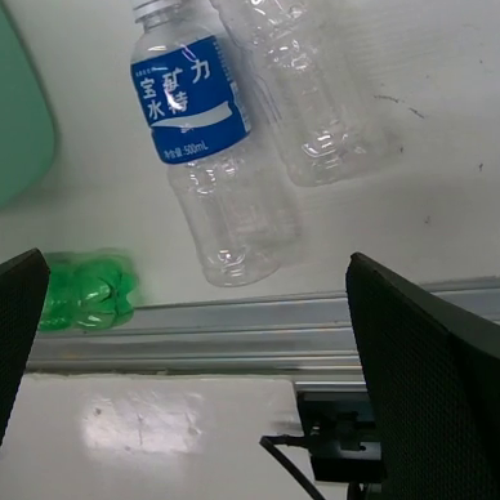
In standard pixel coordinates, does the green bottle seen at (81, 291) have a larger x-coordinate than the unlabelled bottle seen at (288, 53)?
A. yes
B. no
B
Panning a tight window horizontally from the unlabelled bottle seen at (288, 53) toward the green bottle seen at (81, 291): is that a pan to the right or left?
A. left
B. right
A
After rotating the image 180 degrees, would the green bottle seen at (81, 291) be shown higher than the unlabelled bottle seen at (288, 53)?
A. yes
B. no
A
